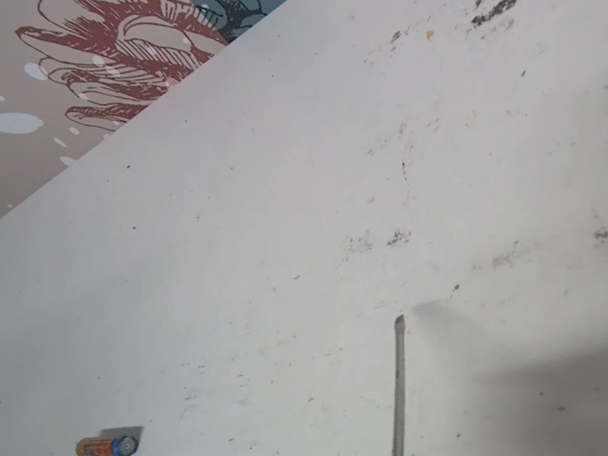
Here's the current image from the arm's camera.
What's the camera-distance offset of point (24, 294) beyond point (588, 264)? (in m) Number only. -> 0.378
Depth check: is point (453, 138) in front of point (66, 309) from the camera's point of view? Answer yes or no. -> Yes
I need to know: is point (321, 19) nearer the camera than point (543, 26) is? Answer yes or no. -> No
